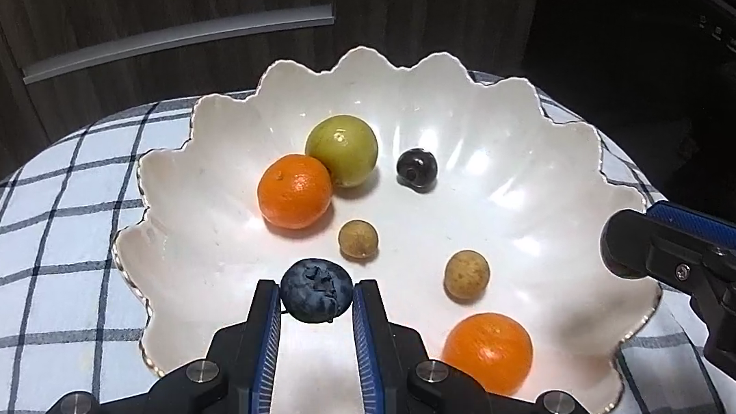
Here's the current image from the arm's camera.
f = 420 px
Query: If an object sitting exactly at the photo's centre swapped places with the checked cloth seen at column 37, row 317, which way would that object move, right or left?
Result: Left
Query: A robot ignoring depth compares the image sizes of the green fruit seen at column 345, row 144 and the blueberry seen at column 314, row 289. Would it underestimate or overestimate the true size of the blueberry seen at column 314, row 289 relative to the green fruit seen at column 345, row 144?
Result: Overestimate
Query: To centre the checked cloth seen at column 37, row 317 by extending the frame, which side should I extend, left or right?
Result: Left
